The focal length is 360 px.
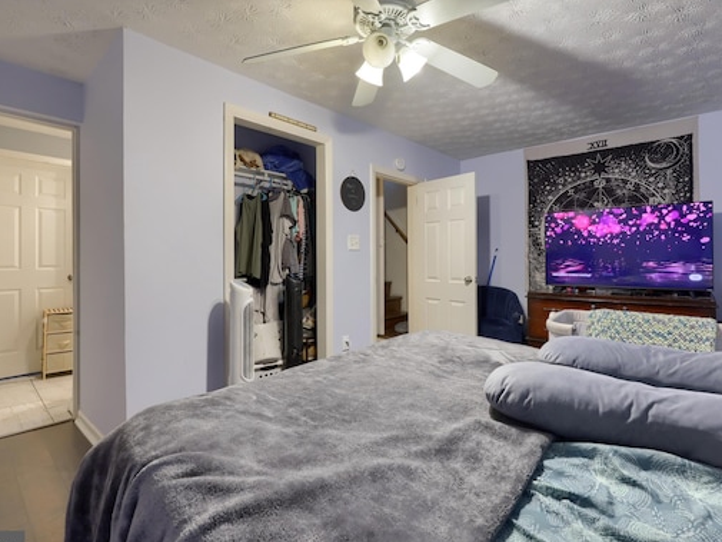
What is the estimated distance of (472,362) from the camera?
4.39ft

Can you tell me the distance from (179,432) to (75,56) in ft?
7.73

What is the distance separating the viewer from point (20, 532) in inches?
55.7

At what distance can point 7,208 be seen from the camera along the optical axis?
3230 mm

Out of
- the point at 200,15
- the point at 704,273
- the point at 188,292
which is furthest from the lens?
the point at 704,273

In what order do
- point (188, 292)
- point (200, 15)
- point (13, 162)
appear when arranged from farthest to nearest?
point (13, 162), point (188, 292), point (200, 15)

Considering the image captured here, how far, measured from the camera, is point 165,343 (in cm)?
205

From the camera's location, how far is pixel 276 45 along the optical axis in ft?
6.54

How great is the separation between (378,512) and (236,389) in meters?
0.65

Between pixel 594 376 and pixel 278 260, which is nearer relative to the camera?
pixel 594 376

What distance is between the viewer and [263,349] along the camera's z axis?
2.88 meters

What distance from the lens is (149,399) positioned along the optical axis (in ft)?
6.55

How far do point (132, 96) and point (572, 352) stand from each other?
2.29 m

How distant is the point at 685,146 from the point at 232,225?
372cm

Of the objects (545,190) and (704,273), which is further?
(545,190)

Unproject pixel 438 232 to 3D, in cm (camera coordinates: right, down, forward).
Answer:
(79, -39, 360)

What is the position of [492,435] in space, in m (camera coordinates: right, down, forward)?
(0.29, 0.35, 0.78)

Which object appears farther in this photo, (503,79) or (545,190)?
(545,190)

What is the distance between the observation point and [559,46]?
6.20 ft

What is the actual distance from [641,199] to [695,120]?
72 centimetres

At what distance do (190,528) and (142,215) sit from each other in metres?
1.78

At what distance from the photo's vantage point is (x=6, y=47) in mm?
2031

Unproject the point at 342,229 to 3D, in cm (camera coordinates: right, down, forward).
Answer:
(-14, -35, 299)
